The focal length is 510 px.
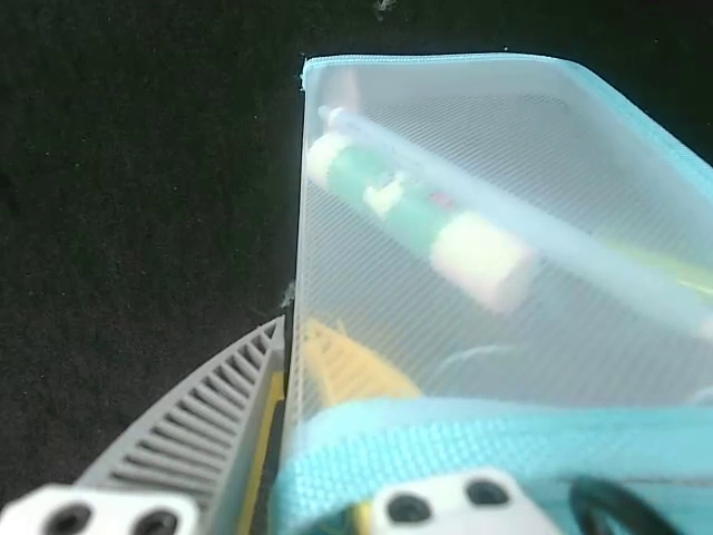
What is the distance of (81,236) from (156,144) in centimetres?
5.7

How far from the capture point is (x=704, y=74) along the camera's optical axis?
23.5 cm

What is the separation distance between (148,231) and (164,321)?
0.144 ft

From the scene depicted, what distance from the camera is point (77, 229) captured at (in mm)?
243

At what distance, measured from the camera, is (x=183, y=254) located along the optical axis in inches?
9.59

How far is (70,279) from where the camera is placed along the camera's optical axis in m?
0.244

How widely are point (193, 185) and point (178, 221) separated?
1.8 centimetres

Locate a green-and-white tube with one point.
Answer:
(413, 217)

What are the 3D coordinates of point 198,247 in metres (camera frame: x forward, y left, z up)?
(0.244, 0.070, 0.006)

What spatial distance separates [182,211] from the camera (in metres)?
0.242

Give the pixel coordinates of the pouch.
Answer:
(468, 279)

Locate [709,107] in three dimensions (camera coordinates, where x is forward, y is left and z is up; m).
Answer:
(0.240, -0.173, 0.073)

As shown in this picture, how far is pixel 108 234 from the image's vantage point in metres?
0.243

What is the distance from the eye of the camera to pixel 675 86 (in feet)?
0.783

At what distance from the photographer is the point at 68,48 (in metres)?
0.234

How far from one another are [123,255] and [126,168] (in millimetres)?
41
